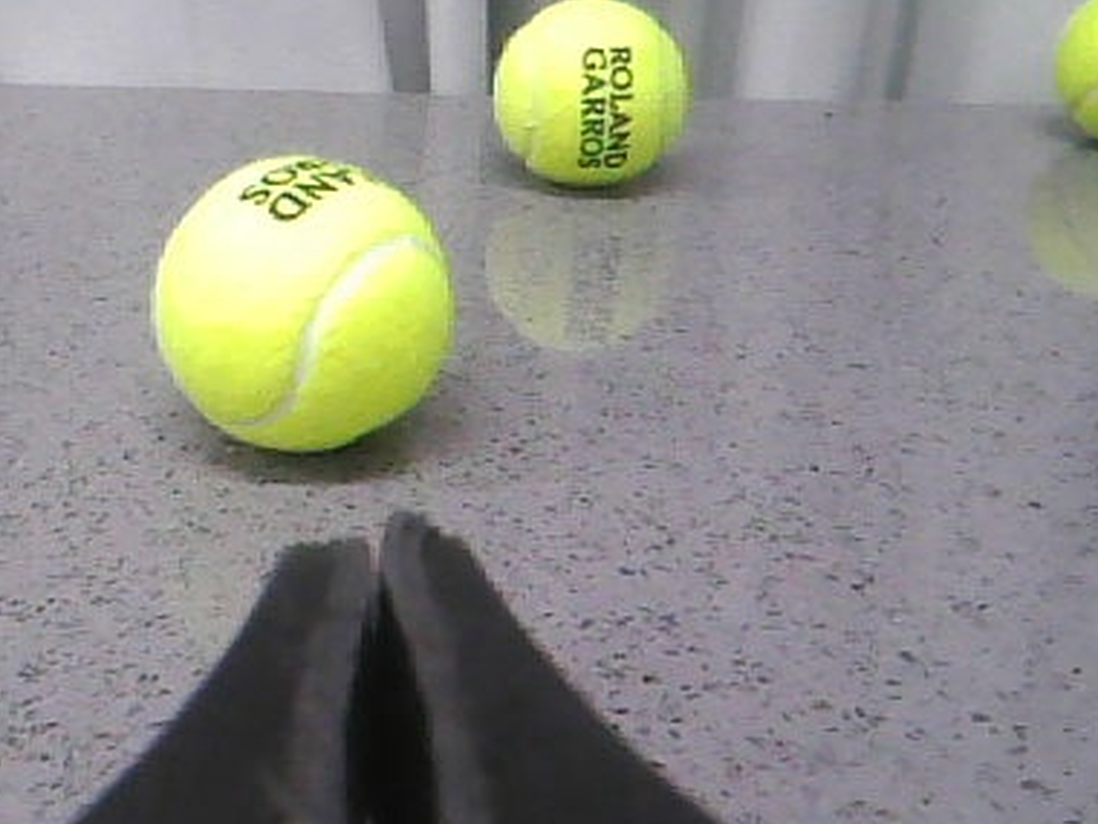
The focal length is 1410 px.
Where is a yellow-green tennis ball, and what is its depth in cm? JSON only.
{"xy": [304, 302], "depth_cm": 29.9}
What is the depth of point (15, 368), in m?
0.38
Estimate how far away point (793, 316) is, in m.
0.41
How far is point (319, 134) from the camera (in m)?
0.59
